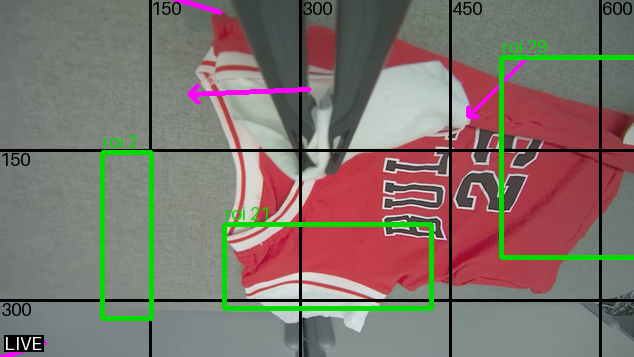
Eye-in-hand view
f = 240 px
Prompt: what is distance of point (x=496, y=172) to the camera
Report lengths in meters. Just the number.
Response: 0.223

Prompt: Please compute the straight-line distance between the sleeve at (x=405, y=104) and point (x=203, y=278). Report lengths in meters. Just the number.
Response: 0.244

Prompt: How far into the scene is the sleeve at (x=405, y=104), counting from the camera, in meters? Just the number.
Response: 0.120

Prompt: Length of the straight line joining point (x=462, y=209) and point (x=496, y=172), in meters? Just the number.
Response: 0.046

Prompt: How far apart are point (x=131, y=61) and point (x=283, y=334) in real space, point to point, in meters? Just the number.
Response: 0.547

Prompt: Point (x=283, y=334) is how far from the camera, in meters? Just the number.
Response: 0.515

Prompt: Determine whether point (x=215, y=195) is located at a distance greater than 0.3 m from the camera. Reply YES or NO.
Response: NO

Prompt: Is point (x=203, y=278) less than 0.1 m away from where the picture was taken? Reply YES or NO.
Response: NO

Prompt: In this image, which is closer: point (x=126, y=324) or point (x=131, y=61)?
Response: point (x=131, y=61)

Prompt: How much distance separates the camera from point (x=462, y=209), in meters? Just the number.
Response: 0.233

